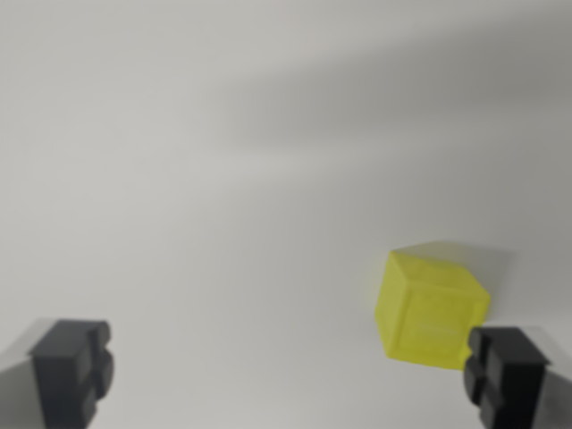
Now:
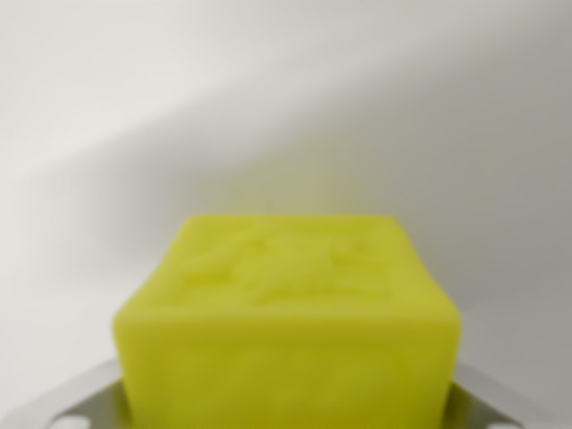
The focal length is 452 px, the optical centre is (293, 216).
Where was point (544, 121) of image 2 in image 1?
[531, 247]
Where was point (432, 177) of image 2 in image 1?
[483, 260]
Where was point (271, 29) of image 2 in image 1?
[435, 193]
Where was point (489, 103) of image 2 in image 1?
[512, 236]
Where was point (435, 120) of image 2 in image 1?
[490, 238]
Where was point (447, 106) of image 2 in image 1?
[495, 234]
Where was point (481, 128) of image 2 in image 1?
[506, 245]
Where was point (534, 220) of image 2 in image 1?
[520, 285]
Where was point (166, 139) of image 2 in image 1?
[381, 224]
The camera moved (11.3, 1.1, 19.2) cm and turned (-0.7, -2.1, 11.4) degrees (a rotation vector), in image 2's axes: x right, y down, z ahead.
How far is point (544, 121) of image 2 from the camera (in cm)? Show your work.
Match in image 1: (531, 247)
Lens distortion: small
Without the rotation = (531, 247) rotated by (0.7, 2.1, -11.4) degrees = (553, 192)
Parallax in y = 192 − 121 = 71 px
Pixels from centre = 192 − 216 = -24 px
Depth = (focal length × move down − pixels from centre × move ahead) ÷ parallax = (452 × 1.1 − (-24) × 19.2) ÷ 71 = (497.2 − (-460.8)) ÷ 71 = 958 ÷ 71 = 13.5 cm
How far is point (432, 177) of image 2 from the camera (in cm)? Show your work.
Match in image 1: (483, 260)
Lens distortion: small
Without the rotation = (483, 260) rotated by (0.7, 2.1, -11.4) degrees = (507, 214)
Parallax in x = 507 − 432 = 75 px
Pixels from centre = 507 − 293 = 214 px
Depth = (focal length × move right − pixels from centre × move ahead) ÷ parallax = (452 × 11.3 − 214 × 19.2) ÷ 75 = (5107.6 − 4108.8) ÷ 75 = 998.8 ÷ 75 = 13.3 cm
